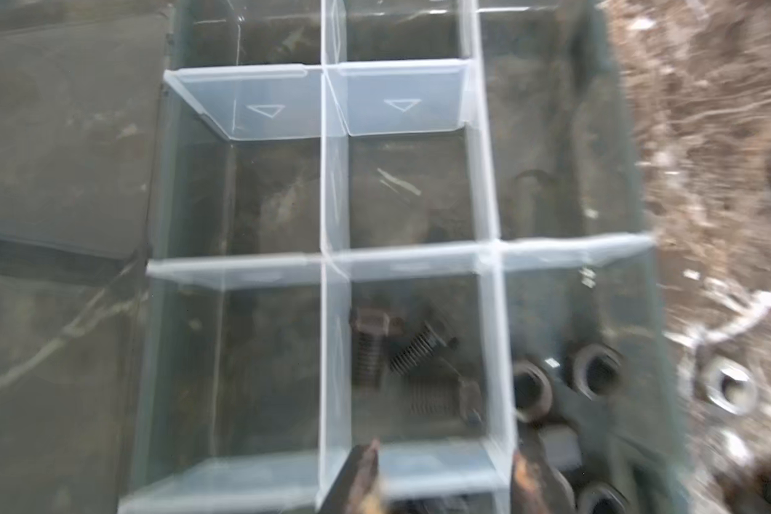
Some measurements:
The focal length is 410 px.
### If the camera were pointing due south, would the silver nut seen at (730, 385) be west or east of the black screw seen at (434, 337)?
west

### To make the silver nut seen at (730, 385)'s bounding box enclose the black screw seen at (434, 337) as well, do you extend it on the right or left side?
left

